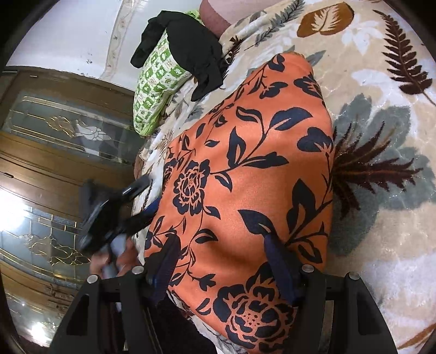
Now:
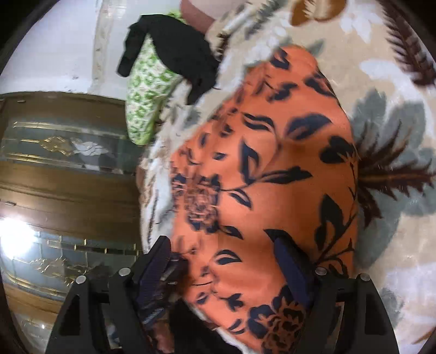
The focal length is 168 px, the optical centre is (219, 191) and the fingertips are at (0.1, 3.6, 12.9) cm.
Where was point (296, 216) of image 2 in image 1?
[271, 198]
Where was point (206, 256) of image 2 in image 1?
[188, 237]
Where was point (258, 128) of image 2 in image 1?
[248, 120]
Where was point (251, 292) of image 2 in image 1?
[226, 271]
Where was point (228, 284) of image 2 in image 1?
[204, 264]
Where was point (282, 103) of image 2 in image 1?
[272, 99]
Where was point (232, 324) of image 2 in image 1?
[200, 304]
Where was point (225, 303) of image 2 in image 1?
[197, 283]
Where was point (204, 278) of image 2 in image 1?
[183, 259]
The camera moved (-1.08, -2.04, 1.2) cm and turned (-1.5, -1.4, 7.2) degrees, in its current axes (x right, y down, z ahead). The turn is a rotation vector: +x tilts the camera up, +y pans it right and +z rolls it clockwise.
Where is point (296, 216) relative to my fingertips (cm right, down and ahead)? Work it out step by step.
Same point in image 1: (271, 198)
Lens distortion: too large to triangulate
Estimated depth ≈ 9.9 cm
Right of the camera ≈ 5.0 cm
Down from the camera ≈ 1.6 cm
From the fingertips = (right, down, depth) − fingertips = (5.0, 1.6, 9.9) − (0.1, 3.6, 12.9) = (4.9, -2.0, -3.0) cm
Would the fingertips close on that exact spot? no
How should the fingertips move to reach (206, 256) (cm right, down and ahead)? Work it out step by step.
Same point in image 1: (188, 237)
Lens distortion: too large to triangulate
Estimated depth ≈ 16.7 cm
Right of the camera ≈ -1.4 cm
Down from the camera ≈ 6.8 cm
From the fingertips = (right, down, depth) − fingertips = (-1.4, 6.8, 16.7) − (0.1, 3.6, 12.9) = (-1.5, 3.2, 3.8) cm
Would the fingertips close on that exact spot? no
